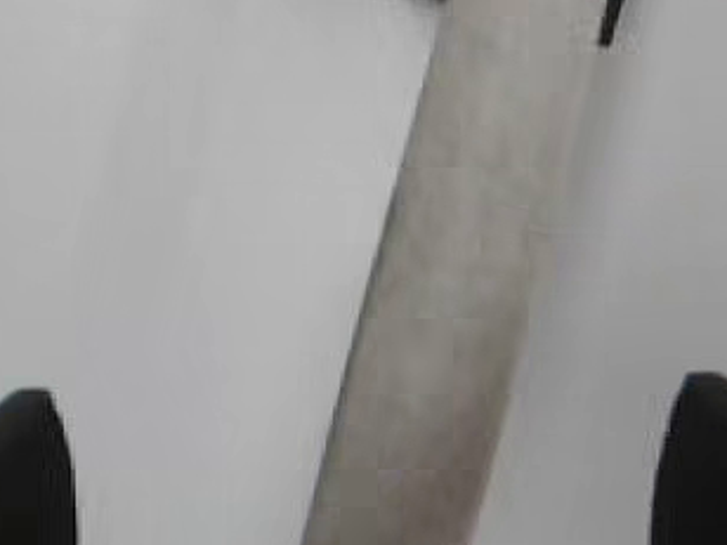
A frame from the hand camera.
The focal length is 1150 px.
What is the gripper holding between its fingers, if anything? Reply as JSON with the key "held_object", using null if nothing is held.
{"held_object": null}
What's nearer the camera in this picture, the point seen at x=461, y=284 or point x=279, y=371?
the point seen at x=461, y=284
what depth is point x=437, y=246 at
0.125 m
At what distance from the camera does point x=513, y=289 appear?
0.128 m
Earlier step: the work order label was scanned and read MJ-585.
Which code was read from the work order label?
It was MJ-585.
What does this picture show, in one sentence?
A blurry close-up shows a grey-beige strip running diagonally across a pale background, with dark shapes at the top edge and two black gripper fingers at the lower corners.
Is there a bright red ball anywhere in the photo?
No, there is no bright red ball in the photo.
